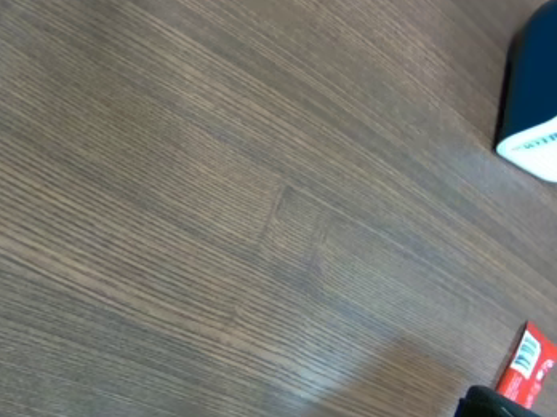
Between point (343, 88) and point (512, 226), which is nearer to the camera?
point (343, 88)

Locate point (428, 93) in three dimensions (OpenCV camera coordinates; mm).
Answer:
(98, -76, 369)

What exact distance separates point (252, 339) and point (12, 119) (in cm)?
15.9

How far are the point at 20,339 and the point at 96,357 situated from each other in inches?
1.38

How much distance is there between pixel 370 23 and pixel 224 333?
214 mm

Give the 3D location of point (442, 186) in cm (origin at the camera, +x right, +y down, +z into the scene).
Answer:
(10.8, -1.4, 36.9)

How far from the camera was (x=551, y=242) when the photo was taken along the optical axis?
0.44m

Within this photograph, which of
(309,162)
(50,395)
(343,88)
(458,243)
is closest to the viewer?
(50,395)

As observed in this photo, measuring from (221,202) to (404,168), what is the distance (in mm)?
137

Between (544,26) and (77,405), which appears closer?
(77,405)

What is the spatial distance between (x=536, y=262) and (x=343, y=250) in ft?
0.64

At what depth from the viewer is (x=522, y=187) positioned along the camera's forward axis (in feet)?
1.39

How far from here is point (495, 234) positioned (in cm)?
39.8

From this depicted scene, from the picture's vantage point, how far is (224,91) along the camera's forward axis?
0.28 meters

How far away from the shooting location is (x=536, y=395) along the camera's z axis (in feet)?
1.35

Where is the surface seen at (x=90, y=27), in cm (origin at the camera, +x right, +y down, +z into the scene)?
(-8.8, -8.5, 23.5)

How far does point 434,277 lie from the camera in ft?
1.17

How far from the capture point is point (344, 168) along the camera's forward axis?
0.32 meters

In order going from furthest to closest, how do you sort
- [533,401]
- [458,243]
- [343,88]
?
[533,401] > [458,243] > [343,88]

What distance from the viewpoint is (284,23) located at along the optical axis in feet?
0.99

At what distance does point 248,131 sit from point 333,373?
0.14 m

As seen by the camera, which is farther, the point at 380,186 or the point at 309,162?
the point at 380,186

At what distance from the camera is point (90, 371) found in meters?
0.22
